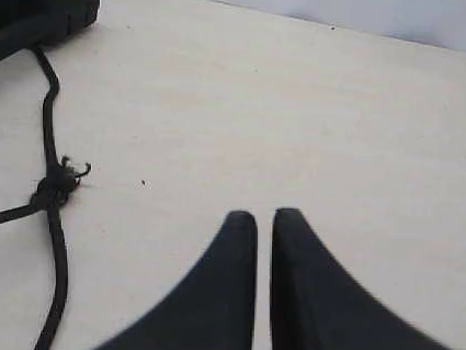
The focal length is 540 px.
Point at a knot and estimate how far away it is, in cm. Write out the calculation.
Pixel: (63, 180)
Edge pixels: (47, 173), (71, 192)
Span in pixels = √((71 - 47)² + (192 - 173)²) = 31 px
True span ≈ 2.2 cm
Depth = focal length · true span / span in pixels = 540 · 2.2 / 31 = 38.3 cm
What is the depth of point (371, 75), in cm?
63.3
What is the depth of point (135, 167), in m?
0.413
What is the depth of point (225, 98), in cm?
52.1
